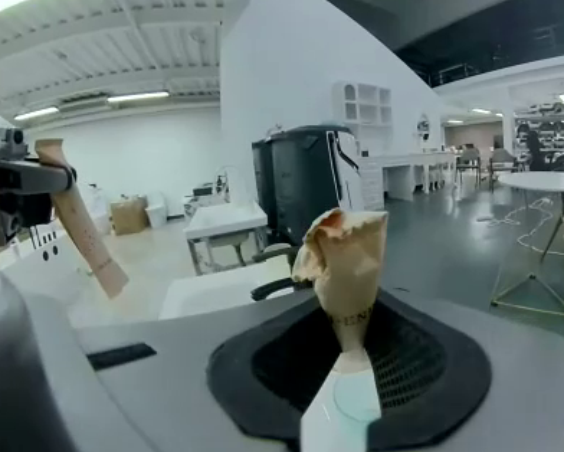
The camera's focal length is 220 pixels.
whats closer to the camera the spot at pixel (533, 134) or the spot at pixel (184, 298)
the spot at pixel (184, 298)
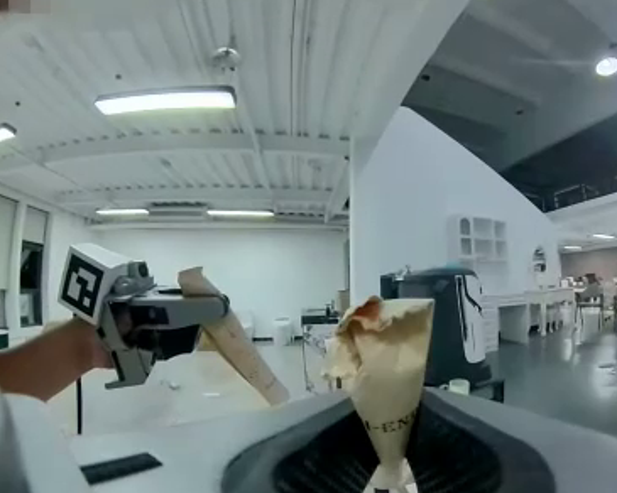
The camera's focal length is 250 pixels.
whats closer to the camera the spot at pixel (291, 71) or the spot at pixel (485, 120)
the spot at pixel (291, 71)
